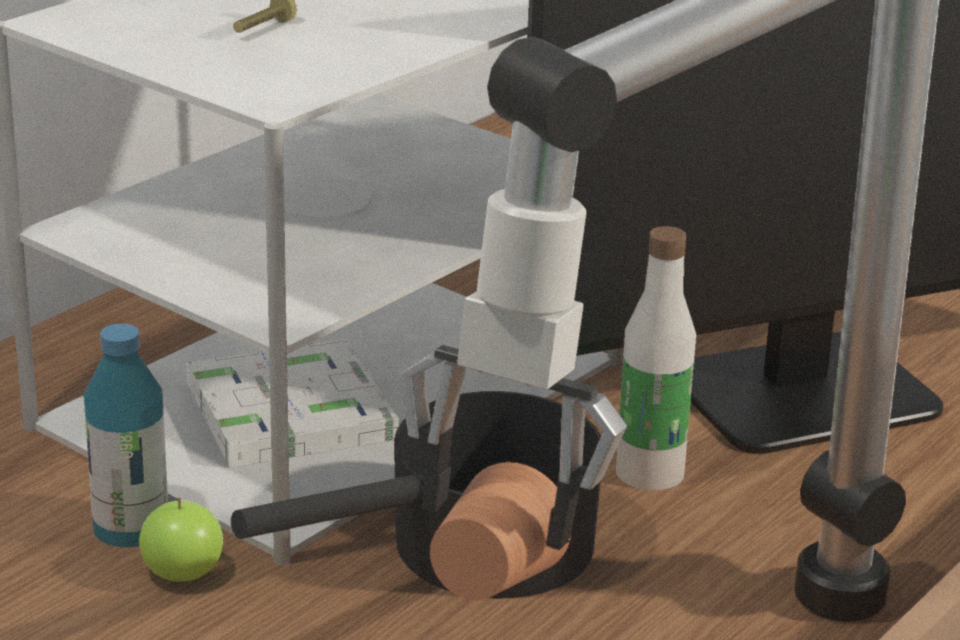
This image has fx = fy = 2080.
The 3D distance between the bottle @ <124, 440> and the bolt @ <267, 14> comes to 0.36 meters.
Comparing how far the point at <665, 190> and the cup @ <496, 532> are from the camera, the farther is the point at <665, 190>.
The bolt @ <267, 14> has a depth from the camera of 1.68 meters.
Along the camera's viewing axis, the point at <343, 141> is 1.97 meters out.
